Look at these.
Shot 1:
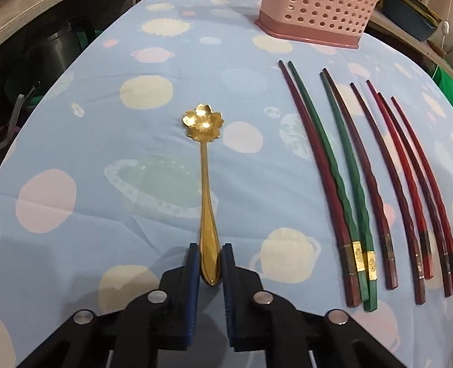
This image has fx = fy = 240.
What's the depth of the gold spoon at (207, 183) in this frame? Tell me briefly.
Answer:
Estimated at 0.15 m.
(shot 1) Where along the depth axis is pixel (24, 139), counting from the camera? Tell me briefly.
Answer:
Looks like 0.14 m.
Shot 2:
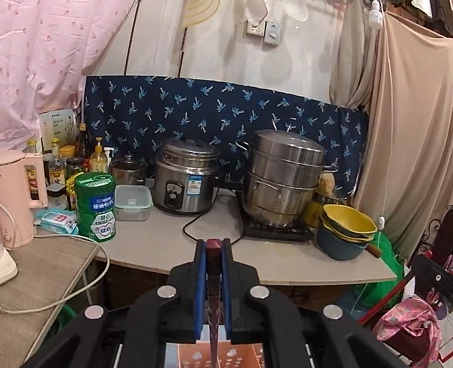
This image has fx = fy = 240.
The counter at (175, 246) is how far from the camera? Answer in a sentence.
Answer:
It's 0.71 m away.
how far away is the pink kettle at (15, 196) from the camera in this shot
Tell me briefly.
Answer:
Maybe 0.42 m.
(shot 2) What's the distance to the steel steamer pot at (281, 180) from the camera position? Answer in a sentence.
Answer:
It's about 0.78 m away.
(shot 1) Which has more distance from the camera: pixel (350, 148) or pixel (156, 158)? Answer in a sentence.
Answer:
That would be pixel (350, 148).
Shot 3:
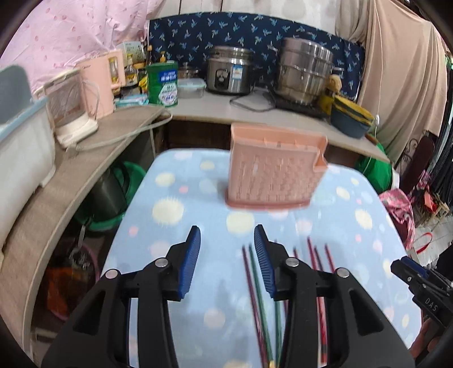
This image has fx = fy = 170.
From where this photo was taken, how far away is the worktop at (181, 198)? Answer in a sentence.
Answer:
The worktop at (181, 198) sits about 0.34 m away.
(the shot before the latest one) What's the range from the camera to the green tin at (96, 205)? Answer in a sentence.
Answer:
It's about 0.58 m away.
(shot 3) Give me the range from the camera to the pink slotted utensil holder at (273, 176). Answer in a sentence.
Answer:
It's about 0.28 m away.
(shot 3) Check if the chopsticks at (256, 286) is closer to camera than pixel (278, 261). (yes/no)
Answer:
no
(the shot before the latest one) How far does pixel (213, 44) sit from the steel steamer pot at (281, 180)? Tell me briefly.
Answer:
Around 0.76 m.
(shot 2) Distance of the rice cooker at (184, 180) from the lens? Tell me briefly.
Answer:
Somewhere near 0.83 m.
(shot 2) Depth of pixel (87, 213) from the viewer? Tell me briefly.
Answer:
Somewhere near 0.58 m.
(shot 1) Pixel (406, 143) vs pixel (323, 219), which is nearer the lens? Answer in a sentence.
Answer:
Pixel (323, 219) is closest.
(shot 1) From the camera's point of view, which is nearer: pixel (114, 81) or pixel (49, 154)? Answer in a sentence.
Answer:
Pixel (49, 154) is closer.
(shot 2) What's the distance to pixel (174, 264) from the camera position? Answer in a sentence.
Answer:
The camera is 0.63 m from pixel (174, 264).
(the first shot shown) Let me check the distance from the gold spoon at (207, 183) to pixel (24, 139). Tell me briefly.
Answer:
Roughly 0.15 m.
